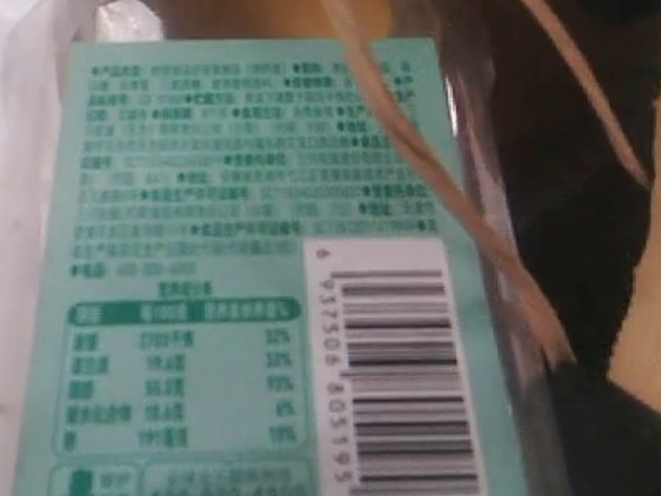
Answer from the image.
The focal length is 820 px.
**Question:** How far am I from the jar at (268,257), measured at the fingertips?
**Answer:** about 3.0 cm

